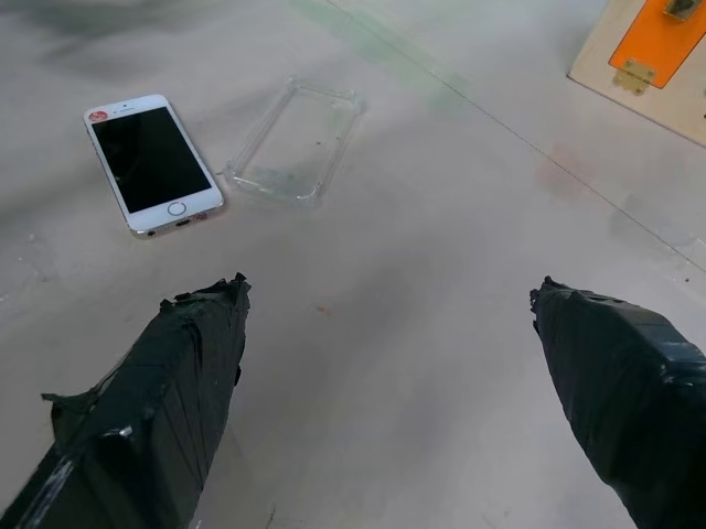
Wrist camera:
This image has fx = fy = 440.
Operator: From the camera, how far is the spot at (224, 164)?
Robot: roughly 28.7 cm
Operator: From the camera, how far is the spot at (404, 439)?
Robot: roughly 19.3 cm
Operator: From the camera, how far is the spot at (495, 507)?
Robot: roughly 17.5 cm
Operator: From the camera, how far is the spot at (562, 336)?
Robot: roughly 8.9 cm
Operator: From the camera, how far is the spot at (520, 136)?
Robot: roughly 33.3 cm
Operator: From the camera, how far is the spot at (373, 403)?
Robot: roughly 20.2 cm
